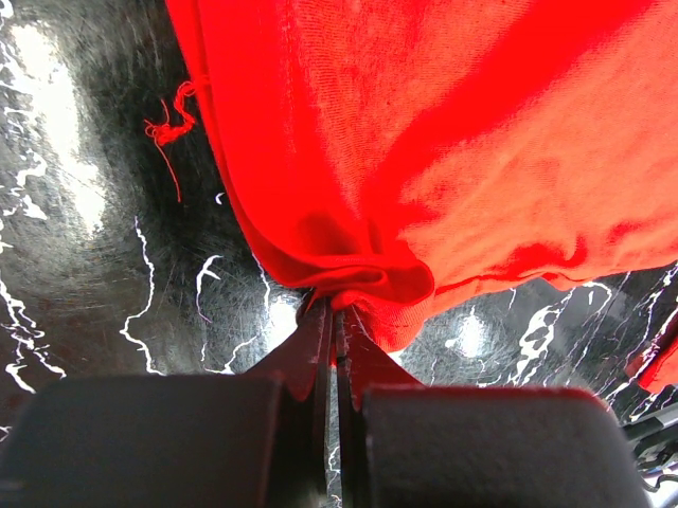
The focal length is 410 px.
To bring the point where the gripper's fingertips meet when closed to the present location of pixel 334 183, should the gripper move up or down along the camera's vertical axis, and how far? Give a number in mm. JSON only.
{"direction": "up", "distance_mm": 42}

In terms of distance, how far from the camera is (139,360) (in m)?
0.140

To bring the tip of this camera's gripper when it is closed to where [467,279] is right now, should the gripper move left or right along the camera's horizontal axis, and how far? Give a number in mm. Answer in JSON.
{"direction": "right", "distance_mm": 57}

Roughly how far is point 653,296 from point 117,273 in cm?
29.5

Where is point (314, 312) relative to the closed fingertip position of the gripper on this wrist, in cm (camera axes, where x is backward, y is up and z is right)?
(2.0, 0.2, -0.6)

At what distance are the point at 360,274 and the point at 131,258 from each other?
2.80 inches

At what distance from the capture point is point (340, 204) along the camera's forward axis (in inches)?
5.18

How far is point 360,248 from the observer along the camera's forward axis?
5.62 inches

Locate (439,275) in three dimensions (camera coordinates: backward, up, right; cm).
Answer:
(-17.1, -0.7, 4.1)

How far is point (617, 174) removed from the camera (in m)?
0.176

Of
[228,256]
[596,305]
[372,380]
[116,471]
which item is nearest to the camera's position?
[116,471]

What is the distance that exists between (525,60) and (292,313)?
116mm

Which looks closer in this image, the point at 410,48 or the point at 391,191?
the point at 410,48

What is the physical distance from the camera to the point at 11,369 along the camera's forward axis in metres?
0.125

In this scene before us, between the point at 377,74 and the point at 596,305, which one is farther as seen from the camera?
the point at 596,305

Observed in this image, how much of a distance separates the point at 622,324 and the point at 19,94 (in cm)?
31.4

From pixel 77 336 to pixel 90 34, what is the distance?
0.087 m

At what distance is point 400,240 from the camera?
0.148 meters

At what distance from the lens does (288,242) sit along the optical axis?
0.421 ft

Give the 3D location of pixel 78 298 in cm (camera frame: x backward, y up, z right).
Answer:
(-12.0, -1.2, -7.7)

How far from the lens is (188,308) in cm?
13.6

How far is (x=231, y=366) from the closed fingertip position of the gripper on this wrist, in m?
0.046

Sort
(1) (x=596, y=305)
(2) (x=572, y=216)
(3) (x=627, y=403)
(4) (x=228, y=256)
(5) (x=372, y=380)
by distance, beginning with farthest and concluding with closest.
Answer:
1. (3) (x=627, y=403)
2. (1) (x=596, y=305)
3. (2) (x=572, y=216)
4. (4) (x=228, y=256)
5. (5) (x=372, y=380)

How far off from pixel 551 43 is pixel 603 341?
0.689ft

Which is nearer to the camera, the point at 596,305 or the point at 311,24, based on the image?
the point at 311,24

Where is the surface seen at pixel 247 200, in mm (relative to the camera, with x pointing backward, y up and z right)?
(-116, 16, -26)

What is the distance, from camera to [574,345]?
0.255 m
